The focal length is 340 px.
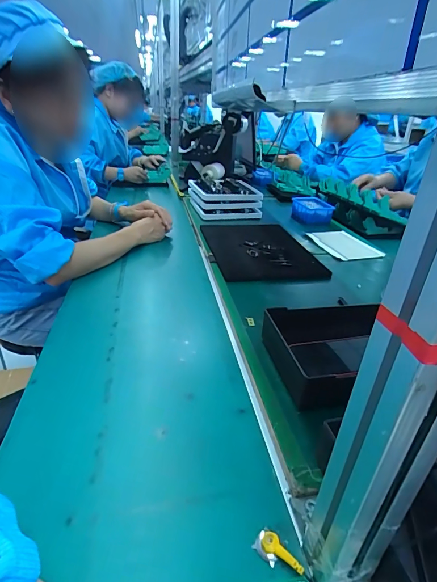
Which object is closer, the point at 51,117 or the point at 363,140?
the point at 51,117

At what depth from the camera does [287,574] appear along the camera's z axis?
292mm

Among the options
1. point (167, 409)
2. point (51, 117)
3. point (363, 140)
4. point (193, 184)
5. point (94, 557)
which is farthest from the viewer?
point (363, 140)

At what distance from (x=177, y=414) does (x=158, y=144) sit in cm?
237.4

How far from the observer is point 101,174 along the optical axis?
1462 millimetres

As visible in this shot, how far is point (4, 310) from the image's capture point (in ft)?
2.81

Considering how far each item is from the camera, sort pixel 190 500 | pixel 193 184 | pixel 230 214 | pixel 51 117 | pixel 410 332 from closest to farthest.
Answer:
pixel 410 332, pixel 190 500, pixel 51 117, pixel 230 214, pixel 193 184

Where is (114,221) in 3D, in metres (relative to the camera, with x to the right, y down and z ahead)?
(-0.327, -0.218, 1.073)

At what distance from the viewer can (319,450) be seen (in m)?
0.38

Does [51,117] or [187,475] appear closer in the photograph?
[187,475]

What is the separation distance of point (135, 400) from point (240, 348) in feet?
0.60

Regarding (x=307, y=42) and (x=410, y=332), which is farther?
(x=307, y=42)

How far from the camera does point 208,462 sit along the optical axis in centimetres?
38.7

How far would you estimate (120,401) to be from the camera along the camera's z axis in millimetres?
450

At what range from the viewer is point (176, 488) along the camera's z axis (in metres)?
0.36

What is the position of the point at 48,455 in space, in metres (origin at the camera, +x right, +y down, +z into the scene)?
(-0.190, 0.185, 0.383)

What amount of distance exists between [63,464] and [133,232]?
597 millimetres

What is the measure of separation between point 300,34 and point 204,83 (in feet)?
5.29

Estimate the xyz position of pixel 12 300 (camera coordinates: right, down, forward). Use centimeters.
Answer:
(-51.3, 2.3, 85.1)

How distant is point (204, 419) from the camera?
1.433 feet

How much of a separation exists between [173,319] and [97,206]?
611 mm

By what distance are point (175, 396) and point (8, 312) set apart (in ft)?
2.03

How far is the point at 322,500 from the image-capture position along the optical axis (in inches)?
10.87
